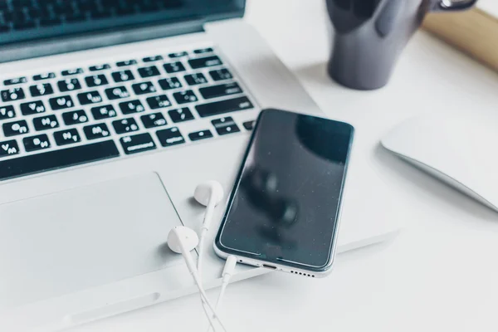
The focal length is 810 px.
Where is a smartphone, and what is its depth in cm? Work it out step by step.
Location: (289, 194)
Edges: (267, 267), (312, 116)
Size in the image = √((312 - 267)² + (267 - 116)²) = 158 px
Physical size ≈ 10.6 cm
Distance from the camera = focal length · physical size / size in the image = 810 · 10.6 / 158 = 54.3 cm
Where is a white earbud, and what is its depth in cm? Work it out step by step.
Location: (184, 245)
Edges: (177, 226), (196, 276)
Size in the image = √((196 - 177)² + (276 - 226)²) = 53 px
Physical size ≈ 3.4 cm
Distance from the camera = focal length · physical size / size in the image = 810 · 3.4 / 53 = 52.0 cm
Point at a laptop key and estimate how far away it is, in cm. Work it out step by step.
Location: (224, 106)
Edges: (197, 110), (251, 102)
Size in the image = √((251 - 197)² + (110 - 102)²) = 55 px
Physical size ≈ 4.2 cm
Distance from the camera = focal length · physical size / size in the image = 810 · 4.2 / 55 = 61.9 cm
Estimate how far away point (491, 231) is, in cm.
56.7
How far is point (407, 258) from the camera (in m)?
0.544
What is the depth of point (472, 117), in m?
0.673
